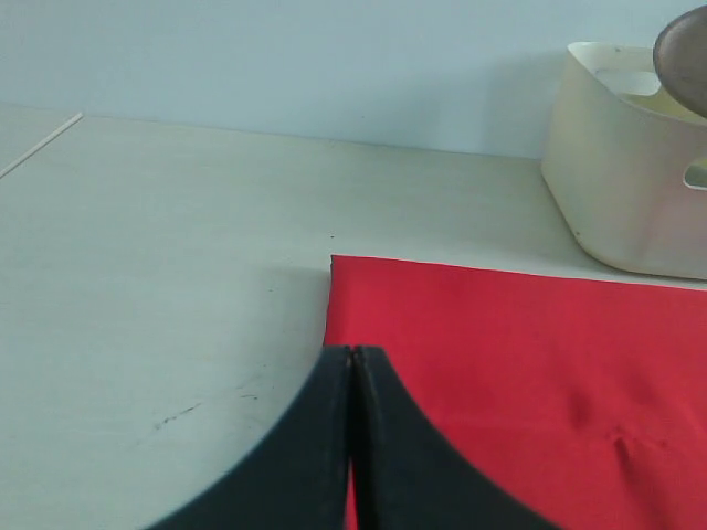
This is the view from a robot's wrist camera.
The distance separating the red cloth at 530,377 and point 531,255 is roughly 16.9 cm.
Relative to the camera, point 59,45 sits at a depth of 64.3 cm.
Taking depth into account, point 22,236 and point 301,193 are 24.8 cm apart.
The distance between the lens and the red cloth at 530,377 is 35.1 cm.
